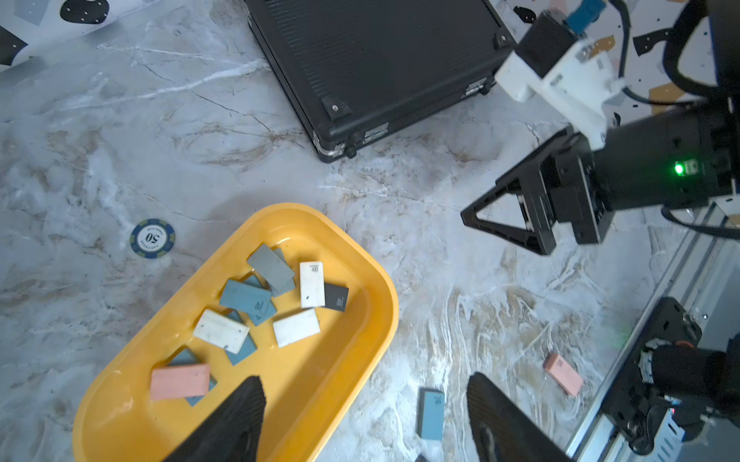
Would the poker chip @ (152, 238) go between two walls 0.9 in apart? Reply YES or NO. NO
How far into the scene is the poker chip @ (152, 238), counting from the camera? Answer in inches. 10.6
